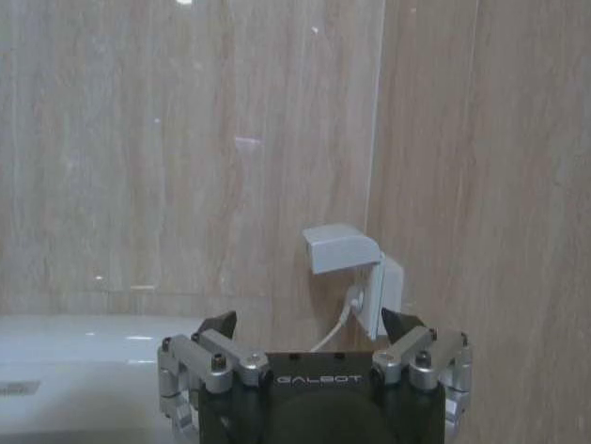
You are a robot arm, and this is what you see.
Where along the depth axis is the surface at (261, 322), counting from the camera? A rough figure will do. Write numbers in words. Fifty-six centimetres
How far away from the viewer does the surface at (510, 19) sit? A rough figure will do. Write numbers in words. Thirty-one centimetres
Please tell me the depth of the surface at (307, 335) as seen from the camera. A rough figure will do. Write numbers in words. Fifty-eight centimetres
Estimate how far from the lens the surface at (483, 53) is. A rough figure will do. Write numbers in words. Thirty-four centimetres
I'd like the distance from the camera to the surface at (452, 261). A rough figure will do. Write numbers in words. Thirty-six centimetres
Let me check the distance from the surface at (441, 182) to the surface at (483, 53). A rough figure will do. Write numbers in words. Twelve centimetres
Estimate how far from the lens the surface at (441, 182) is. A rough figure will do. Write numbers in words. Thirty-nine centimetres
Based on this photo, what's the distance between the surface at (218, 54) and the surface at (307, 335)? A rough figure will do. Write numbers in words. Forty-one centimetres
